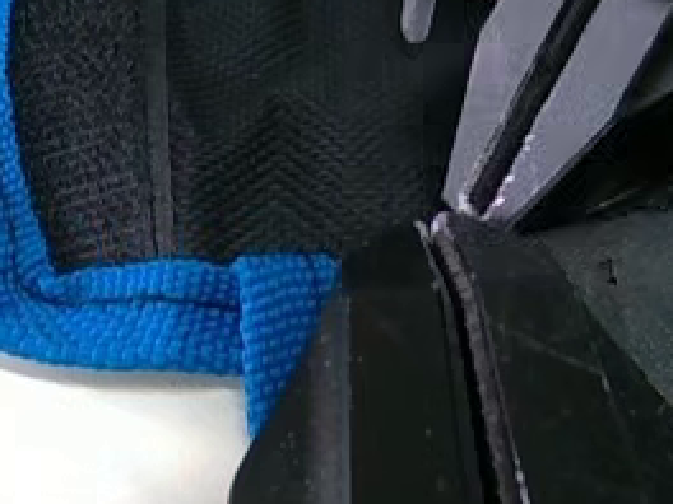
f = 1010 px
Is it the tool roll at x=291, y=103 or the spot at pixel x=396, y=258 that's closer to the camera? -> The spot at pixel x=396, y=258.
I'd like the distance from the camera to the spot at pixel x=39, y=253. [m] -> About 0.107m.
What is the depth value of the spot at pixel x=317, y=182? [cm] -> About 11.1cm.
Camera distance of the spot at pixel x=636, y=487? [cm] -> About 6.2cm.
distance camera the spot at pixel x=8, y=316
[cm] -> About 10.4cm.
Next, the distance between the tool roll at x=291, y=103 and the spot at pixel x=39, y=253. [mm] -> About 33mm.
